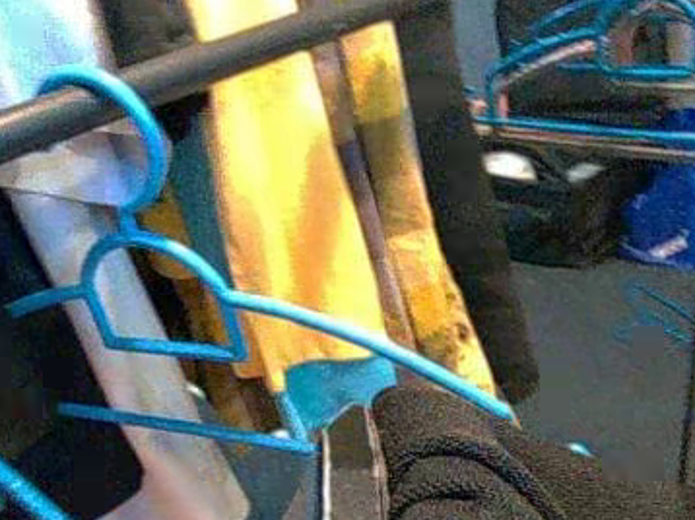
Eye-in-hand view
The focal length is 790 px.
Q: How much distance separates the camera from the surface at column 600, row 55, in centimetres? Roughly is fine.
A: approx. 58 cm
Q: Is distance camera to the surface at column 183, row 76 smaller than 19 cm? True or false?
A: false
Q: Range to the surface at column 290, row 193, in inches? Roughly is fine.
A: approx. 16 in
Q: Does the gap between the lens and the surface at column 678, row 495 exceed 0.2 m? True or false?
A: false
